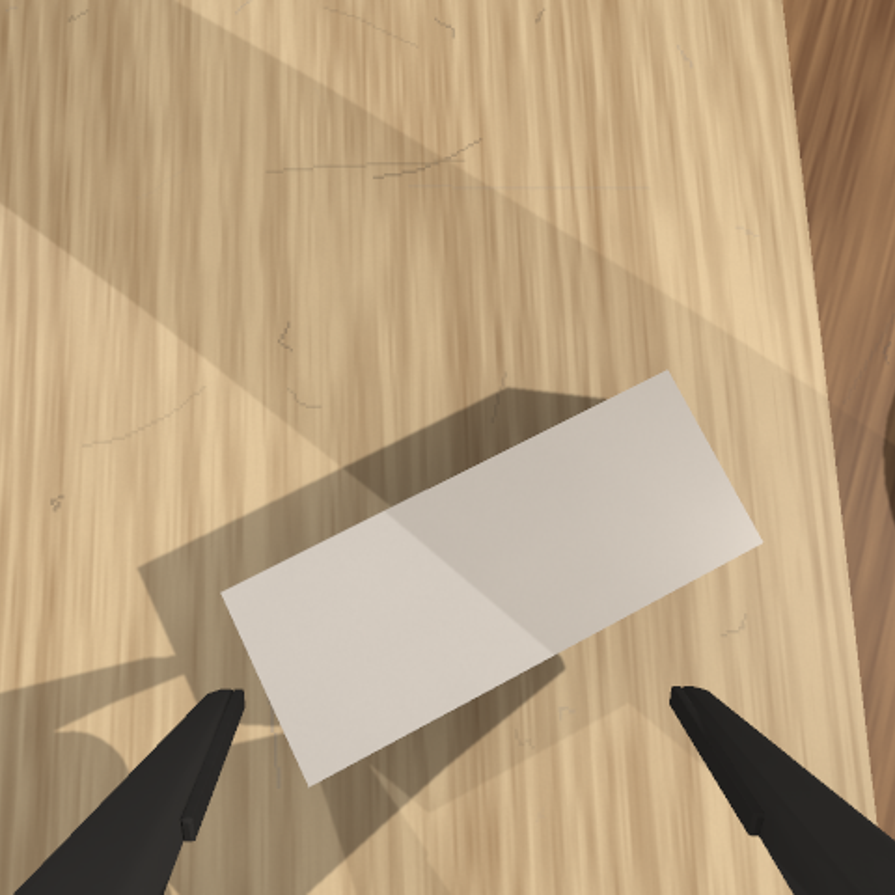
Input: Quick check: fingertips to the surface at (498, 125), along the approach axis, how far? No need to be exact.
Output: Depth-wise, along the approach, the surface at (498, 125) lies in front of the fingers by 8 centimeters.
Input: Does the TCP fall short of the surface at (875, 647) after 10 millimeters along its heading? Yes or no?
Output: yes
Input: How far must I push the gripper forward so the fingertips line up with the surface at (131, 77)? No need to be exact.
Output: Moving straight along its axis, the tool tip reaches the level of the surface at (131, 77) after 8 centimeters.
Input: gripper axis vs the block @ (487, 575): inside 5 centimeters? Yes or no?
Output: yes
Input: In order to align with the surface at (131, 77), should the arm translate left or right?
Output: To line up with the surface at (131, 77), the gripper must shift left.
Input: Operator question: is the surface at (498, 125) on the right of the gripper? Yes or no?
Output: yes
